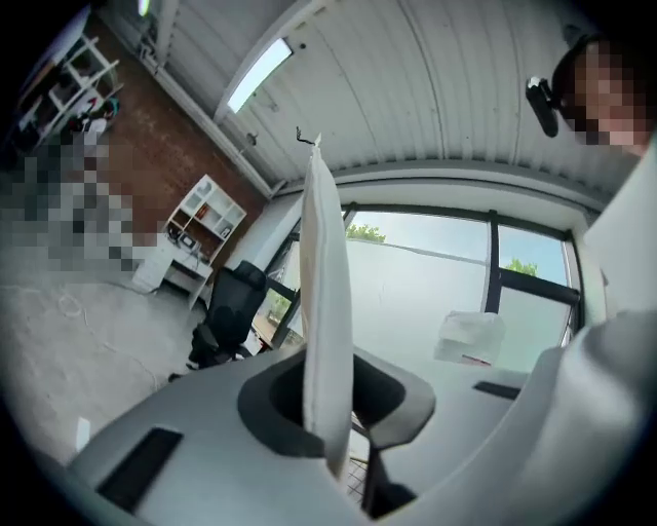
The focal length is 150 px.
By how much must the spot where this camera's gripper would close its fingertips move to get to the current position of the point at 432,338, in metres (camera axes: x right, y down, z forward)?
(0.756, 0.498, 0.829)

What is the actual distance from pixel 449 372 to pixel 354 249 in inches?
55.91

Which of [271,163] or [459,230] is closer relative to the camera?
[459,230]

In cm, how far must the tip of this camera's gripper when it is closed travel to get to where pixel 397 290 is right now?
131.0

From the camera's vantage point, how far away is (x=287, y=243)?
238.8 centimetres

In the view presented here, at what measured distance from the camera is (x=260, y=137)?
1976mm

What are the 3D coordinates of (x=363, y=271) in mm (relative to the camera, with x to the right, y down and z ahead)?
(362, 88, 1526)

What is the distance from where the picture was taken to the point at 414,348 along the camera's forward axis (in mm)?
974

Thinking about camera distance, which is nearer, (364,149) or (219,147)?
(364,149)

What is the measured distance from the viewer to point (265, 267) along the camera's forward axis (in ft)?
7.404

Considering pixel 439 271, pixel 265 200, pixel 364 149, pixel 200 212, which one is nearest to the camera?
pixel 439 271

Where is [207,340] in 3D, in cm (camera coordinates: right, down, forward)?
(-62.9, 40.8, 64.5)

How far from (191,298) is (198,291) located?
0.266 m

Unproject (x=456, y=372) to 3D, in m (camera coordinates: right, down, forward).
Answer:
(0.866, 0.739, 0.734)

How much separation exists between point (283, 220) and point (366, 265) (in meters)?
1.479

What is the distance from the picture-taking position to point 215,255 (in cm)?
235.5

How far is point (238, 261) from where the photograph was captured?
236.1 cm

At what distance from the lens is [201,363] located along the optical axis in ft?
2.186

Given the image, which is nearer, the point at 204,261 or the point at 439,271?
the point at 439,271

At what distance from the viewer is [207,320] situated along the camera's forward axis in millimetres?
916

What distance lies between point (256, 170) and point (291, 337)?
10.054 feet

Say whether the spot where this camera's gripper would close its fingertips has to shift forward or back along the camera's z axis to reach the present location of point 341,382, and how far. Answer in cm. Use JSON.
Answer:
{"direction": "back", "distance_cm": 4.3}

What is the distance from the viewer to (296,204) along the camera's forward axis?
2.384 meters

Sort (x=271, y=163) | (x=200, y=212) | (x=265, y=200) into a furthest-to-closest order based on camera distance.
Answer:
(x=265, y=200) > (x=271, y=163) > (x=200, y=212)

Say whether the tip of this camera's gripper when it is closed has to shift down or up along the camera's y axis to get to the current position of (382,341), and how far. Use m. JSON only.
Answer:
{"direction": "down", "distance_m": 0.572}

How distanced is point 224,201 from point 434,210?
9.911 feet

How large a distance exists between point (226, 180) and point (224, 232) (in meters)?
0.978
